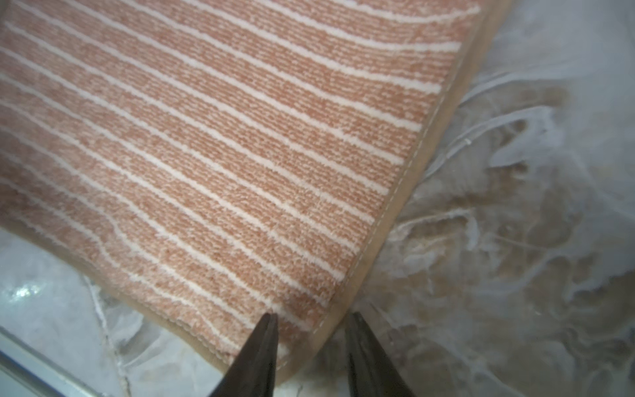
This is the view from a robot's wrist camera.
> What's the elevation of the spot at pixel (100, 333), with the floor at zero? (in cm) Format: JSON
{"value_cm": 0.0}
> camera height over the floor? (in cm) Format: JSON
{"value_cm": 10.4}
